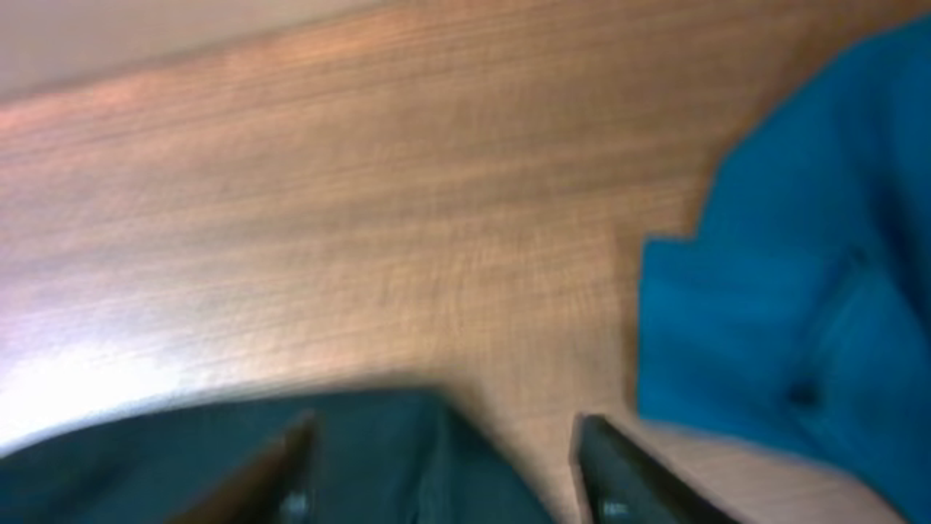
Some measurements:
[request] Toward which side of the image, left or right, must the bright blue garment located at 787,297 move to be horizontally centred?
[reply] left
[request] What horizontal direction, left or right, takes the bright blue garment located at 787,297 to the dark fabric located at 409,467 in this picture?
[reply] left
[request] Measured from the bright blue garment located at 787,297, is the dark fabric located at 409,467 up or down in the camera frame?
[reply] down
